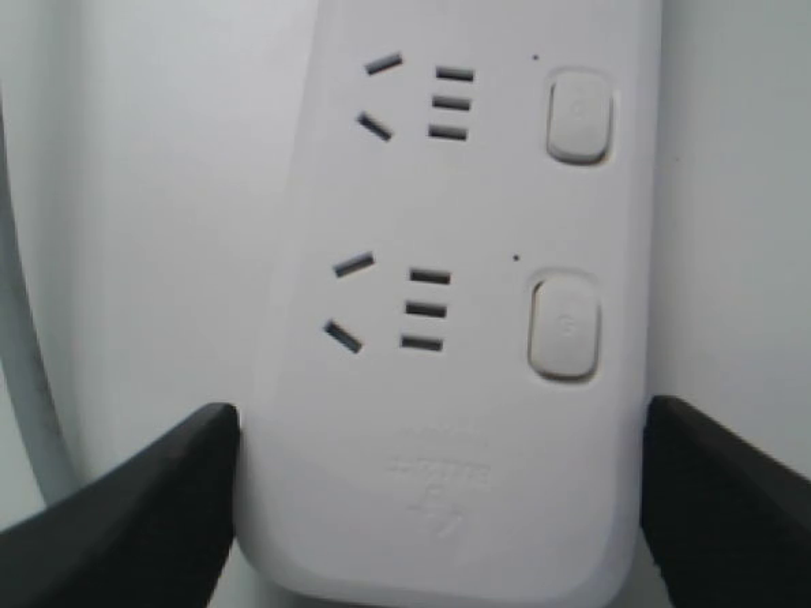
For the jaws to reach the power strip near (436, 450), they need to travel 0.1 centimeters left, 0.8 centimeters up and 0.4 centimeters back.
